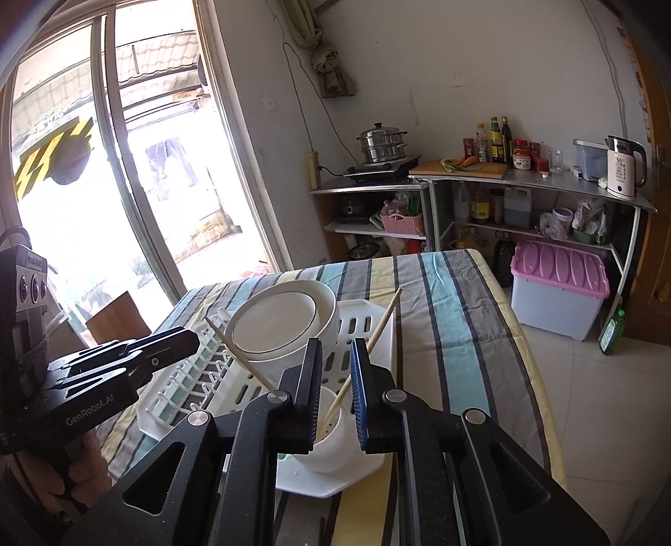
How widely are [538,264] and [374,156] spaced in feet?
3.291

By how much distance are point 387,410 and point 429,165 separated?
50.90 inches

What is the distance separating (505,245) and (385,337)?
4.233 feet

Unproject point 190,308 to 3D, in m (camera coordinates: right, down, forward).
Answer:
(-0.358, 0.066, 0.574)

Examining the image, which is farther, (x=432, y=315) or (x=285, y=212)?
(x=285, y=212)

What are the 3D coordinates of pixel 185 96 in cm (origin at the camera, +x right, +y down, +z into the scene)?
(-176.1, -220.2, 210.1)

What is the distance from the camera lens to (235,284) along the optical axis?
24.01 inches

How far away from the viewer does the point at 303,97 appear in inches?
50.07

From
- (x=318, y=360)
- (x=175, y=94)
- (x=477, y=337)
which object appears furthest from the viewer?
(x=175, y=94)

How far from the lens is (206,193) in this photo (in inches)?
106.11

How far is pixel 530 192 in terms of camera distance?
961 mm

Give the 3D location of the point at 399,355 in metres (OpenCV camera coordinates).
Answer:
(0.085, 0.094, 0.316)

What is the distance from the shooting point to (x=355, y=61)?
1228 mm

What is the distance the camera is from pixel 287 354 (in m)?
0.272

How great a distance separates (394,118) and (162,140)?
2.473 meters

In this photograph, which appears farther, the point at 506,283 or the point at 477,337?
the point at 506,283

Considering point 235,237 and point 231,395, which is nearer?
point 231,395

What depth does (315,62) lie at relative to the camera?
3.996 feet

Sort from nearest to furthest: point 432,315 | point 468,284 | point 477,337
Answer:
point 477,337 < point 432,315 < point 468,284

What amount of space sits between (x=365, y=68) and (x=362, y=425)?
1.836m

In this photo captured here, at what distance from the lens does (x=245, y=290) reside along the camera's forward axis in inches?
22.53

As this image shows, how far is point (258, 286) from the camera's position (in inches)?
22.54
